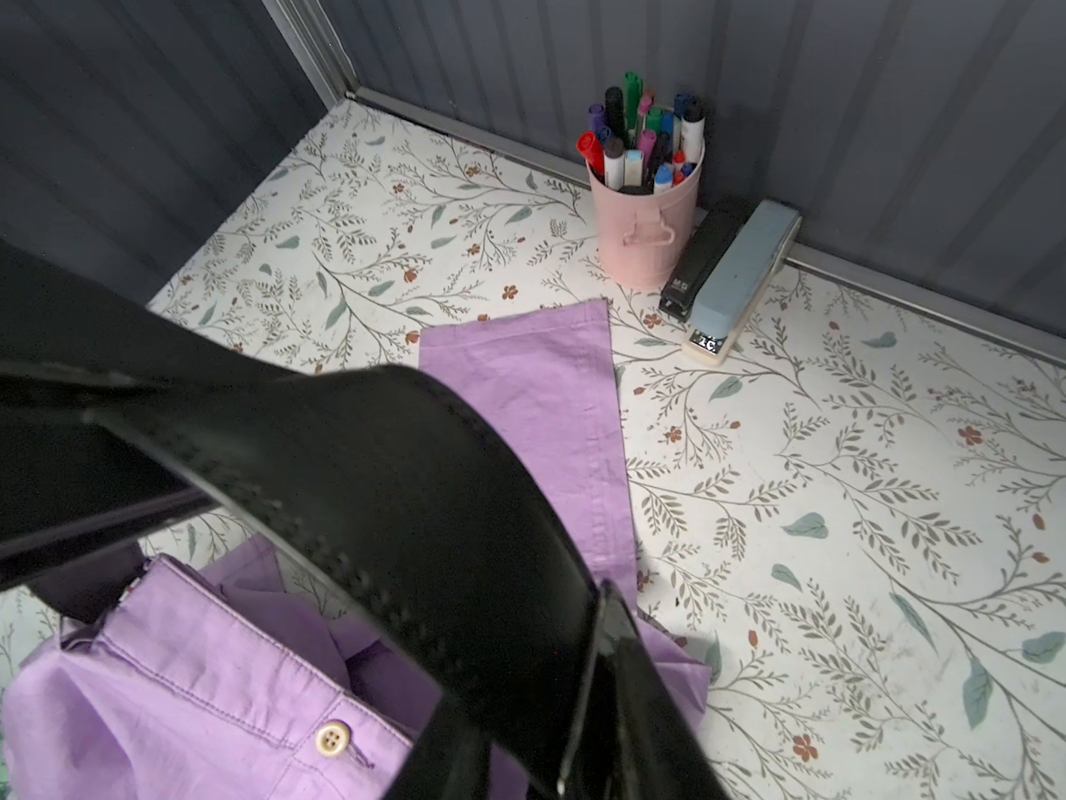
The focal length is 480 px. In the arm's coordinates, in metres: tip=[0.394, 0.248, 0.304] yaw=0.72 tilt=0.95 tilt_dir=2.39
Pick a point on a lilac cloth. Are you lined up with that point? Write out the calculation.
Lilac cloth: pixel (161, 717)
Where the gripper would land, going straight down: (562, 666)
Offset right in the image ≈ -0.216 m
Offset up in the image ≈ -0.023 m
Image right, in the arm's axes = (cos(yaw), sin(yaw)) = (cos(0.72), sin(0.72)) = (0.752, 0.659)
Image up, in the arm's axes = (-sin(yaw), cos(yaw)) = (-0.659, 0.752)
Move = offset right * image right + offset up * image up = -0.216 * (0.752, 0.659) + (-0.023) * (-0.659, 0.752) = (-0.147, -0.160) m
Goal = tip + move = (0.394, 0.248) + (-0.147, -0.160) = (0.247, 0.088) m
Distance to move = sqrt((-0.147)^2 + (-0.160)^2) = 0.217 m
Lined up (within 0.02 m)? 0.217 >= 0.02, so no
